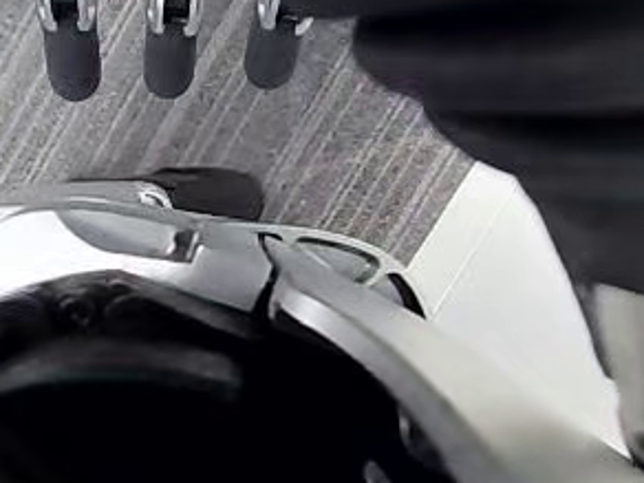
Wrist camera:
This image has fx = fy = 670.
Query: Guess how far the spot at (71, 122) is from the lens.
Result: approximately 52cm
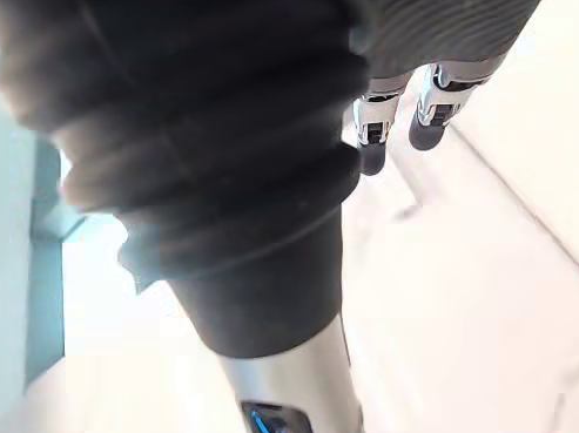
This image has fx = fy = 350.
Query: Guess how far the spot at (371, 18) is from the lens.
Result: approximately 7cm
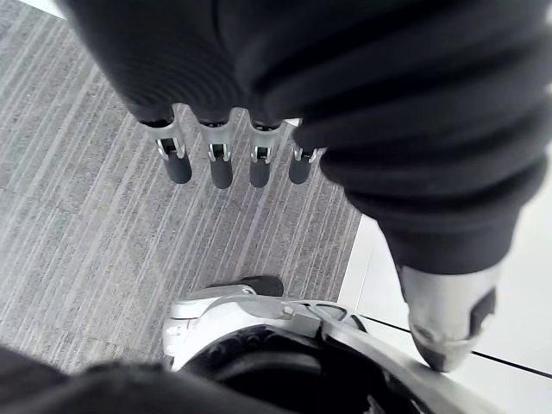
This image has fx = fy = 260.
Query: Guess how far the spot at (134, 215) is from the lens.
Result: approximately 52cm
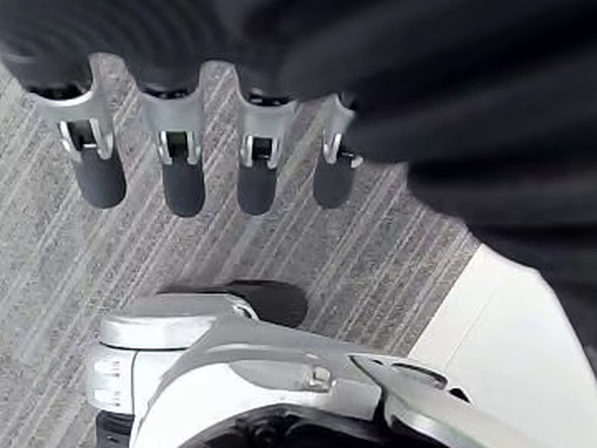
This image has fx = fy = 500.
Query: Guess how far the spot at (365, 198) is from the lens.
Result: approximately 58cm
